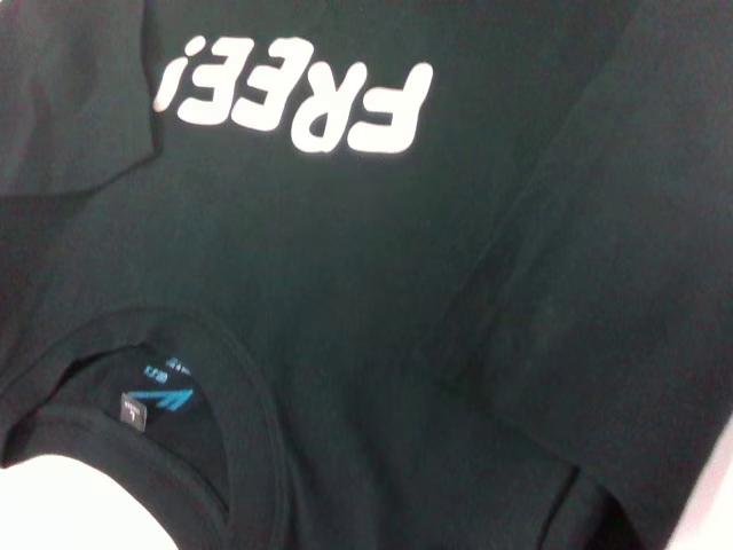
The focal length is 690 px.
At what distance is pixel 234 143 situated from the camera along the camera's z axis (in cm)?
35.0

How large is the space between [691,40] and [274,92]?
19.2 cm

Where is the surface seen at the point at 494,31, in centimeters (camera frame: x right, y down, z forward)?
(5.4, -11.1, 31.6)

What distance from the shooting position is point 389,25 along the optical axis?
0.34m

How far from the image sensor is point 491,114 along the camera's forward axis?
0.30m

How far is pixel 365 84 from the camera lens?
333mm

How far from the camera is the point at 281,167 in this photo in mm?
329

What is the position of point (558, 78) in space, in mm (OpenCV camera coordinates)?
(79, -85, 298)

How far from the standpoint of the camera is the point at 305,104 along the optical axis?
343 mm

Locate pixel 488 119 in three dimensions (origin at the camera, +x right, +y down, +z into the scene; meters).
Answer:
(0.050, -0.068, 0.302)

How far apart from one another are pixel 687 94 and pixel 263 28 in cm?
21.9

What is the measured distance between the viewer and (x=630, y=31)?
28.9cm

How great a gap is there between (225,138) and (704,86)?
0.722 ft

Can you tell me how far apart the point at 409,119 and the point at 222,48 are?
13.1 centimetres

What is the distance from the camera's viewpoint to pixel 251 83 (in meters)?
0.36

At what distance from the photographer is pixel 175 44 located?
39.8 centimetres
